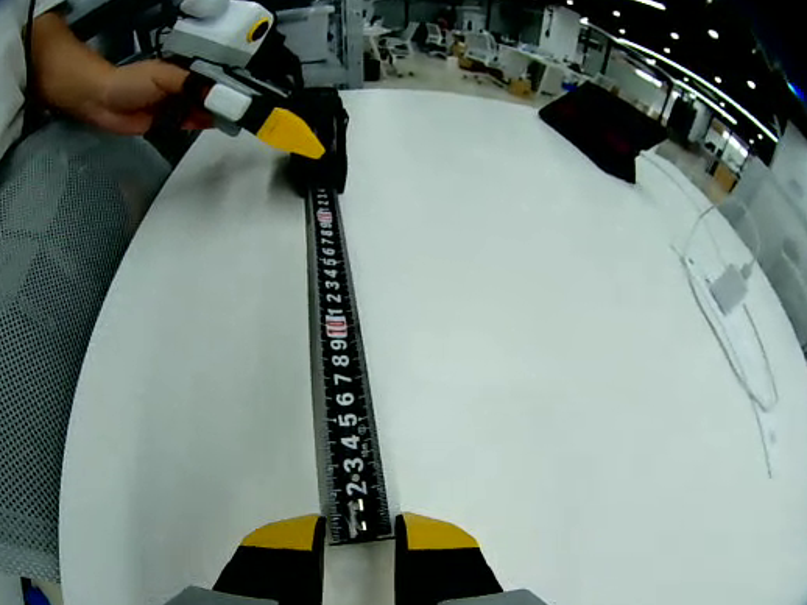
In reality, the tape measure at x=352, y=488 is 27mm wide.
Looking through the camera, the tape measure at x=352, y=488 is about 123mm away.
